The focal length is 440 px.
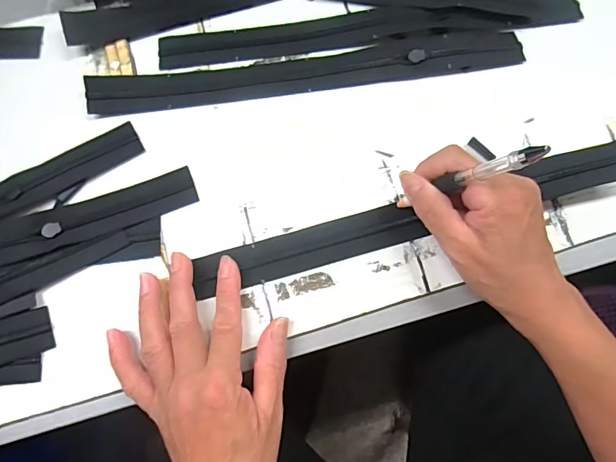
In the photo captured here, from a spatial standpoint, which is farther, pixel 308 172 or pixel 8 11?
pixel 8 11

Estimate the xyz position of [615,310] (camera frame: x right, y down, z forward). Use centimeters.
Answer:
(56.3, 14.5, 82.0)

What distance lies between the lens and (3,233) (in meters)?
0.311

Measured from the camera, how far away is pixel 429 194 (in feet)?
0.930

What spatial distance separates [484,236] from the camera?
0.889 feet

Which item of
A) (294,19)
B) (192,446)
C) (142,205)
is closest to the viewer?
(192,446)

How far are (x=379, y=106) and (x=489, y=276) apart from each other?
0.160 m

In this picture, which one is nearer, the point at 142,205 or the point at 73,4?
the point at 142,205

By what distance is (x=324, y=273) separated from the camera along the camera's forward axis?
0.325 meters

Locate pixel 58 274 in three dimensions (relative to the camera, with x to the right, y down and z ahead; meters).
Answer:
(-0.181, 0.031, 0.317)

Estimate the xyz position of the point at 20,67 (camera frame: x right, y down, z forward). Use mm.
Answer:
(-236, -134, 351)

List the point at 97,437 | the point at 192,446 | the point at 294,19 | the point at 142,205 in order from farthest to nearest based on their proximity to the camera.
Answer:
the point at 97,437 → the point at 294,19 → the point at 142,205 → the point at 192,446

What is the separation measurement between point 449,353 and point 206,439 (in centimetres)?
27.0

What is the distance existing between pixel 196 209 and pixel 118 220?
0.192ft

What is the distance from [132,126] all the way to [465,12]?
0.943ft

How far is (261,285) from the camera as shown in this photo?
1.058 ft

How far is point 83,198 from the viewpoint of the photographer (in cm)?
33.4

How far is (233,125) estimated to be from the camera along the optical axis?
346 mm

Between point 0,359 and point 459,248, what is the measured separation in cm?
32.0

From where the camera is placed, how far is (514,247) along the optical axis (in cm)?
26.5

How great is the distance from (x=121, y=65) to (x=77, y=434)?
0.527 m

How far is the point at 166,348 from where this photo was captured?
0.953ft

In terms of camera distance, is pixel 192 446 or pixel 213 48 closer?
pixel 192 446
